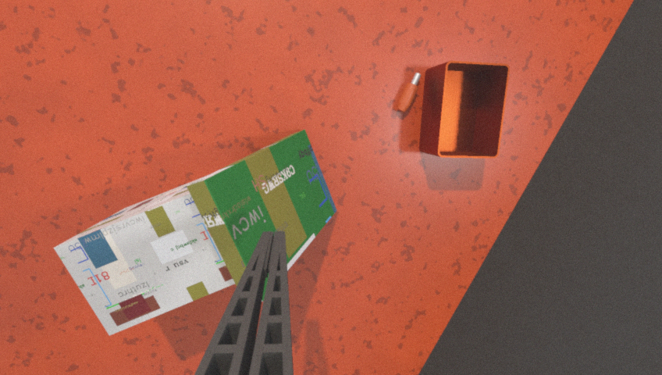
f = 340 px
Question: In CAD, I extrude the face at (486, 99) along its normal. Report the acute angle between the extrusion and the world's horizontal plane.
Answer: 0°.

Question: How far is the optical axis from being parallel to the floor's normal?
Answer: 14°.

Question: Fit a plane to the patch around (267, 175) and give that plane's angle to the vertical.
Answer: 31°.

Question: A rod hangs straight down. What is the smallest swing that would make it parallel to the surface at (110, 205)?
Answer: 90°.

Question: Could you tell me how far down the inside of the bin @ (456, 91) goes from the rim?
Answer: 39 millimeters.

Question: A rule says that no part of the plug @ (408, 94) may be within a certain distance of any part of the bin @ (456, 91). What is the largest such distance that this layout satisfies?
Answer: 6 millimeters.

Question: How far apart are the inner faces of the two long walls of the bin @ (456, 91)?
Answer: 50 millimeters.

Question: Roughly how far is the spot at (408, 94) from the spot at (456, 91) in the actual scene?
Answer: 49 millimeters.

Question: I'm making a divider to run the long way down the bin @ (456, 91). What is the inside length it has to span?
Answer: 72 millimeters.

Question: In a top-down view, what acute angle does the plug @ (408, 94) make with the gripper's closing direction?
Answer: 65°.

